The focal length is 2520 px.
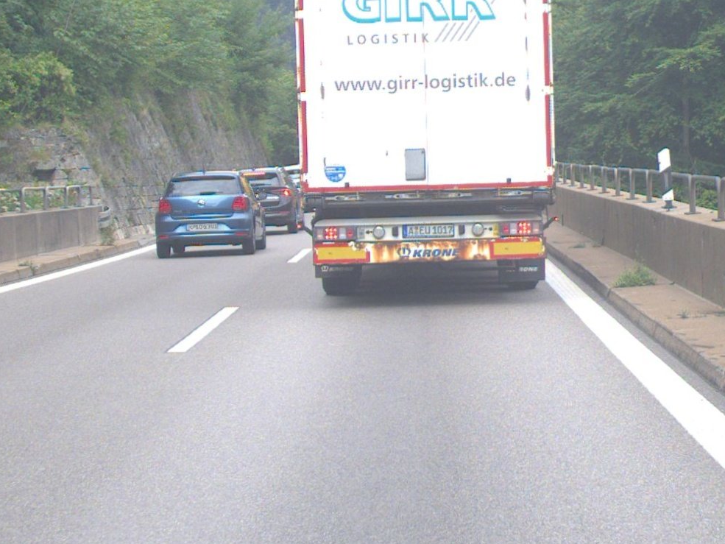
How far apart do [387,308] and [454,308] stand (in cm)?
70

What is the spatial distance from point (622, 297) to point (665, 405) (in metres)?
10.9

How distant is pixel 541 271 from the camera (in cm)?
2668

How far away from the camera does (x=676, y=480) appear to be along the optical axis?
39.0 feet

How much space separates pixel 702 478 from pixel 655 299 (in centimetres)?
1165

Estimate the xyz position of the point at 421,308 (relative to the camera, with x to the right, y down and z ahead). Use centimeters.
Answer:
(58, 35, 2503)

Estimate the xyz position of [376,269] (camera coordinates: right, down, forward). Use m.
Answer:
(0.15, -0.02, 27.01)

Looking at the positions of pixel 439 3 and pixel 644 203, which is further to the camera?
pixel 644 203

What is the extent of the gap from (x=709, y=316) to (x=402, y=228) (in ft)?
15.5

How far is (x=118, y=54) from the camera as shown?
57.3 metres

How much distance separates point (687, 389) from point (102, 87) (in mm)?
45041

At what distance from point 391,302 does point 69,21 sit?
31.6m

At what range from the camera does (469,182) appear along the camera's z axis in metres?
24.4

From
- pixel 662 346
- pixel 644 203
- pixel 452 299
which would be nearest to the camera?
pixel 662 346

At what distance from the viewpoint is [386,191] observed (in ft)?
80.1

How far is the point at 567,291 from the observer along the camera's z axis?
88.8 feet

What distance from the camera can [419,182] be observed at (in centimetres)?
2450

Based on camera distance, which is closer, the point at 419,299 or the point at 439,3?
the point at 439,3

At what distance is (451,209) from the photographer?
27989 millimetres

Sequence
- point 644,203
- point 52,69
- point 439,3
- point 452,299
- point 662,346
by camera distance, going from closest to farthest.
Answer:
point 662,346 < point 439,3 < point 452,299 < point 644,203 < point 52,69

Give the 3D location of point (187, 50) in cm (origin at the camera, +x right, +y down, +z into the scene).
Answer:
(-486, -610, 7004)

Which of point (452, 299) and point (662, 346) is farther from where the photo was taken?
point (452, 299)

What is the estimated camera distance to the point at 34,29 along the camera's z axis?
58198 millimetres
